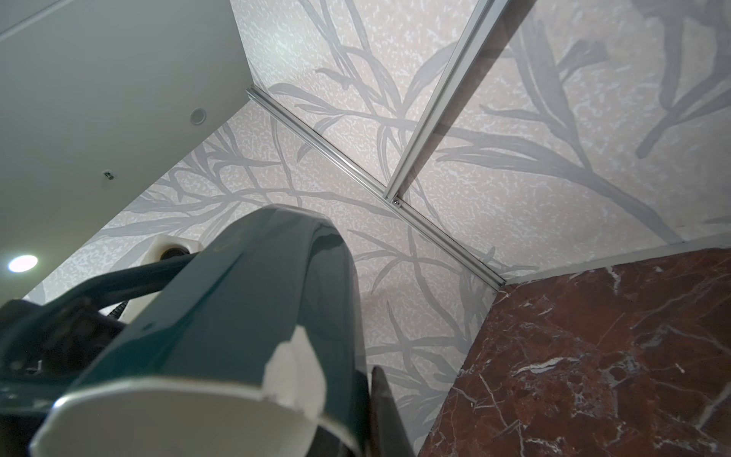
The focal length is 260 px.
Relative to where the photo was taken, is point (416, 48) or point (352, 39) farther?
point (352, 39)

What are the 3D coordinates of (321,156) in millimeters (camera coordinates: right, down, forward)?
(-114, -217, 813)

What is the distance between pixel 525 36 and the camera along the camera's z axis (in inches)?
12.75

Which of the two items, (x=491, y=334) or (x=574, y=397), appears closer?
(x=574, y=397)

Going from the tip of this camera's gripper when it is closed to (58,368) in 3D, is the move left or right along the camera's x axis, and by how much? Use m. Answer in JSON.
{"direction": "left", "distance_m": 0.099}

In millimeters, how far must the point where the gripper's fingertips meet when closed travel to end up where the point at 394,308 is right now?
643

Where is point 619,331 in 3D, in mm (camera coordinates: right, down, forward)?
(362, 130, 353)

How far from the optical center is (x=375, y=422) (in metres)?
0.068

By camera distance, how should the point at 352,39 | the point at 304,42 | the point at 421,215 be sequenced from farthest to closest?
the point at 421,215 > the point at 304,42 > the point at 352,39

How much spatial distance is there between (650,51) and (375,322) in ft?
2.115

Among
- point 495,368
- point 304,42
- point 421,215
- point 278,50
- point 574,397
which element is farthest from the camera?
point 421,215

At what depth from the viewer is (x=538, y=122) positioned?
38.5 cm

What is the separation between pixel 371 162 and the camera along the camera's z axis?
2.406 feet

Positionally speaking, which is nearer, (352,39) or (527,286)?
(352,39)

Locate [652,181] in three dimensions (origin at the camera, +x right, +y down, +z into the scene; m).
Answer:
(0.401, -0.061, 0.347)

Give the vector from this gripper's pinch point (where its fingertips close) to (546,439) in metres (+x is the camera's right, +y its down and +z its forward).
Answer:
(0.257, 0.214, 0.252)

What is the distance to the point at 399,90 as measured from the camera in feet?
1.642

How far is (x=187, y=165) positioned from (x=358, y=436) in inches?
34.89

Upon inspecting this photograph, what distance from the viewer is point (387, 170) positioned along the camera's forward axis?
71.2 cm

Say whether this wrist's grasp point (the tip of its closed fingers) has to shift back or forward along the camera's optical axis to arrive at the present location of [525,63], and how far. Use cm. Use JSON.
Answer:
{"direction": "forward", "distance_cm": 24.7}

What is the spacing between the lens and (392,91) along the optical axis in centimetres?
51.2

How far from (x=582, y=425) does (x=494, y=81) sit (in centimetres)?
44.5

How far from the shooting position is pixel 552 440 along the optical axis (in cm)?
34.1

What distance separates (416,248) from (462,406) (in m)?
0.376

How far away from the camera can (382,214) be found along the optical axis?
0.783m

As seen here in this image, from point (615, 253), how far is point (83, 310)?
665 mm

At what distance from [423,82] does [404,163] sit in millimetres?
166
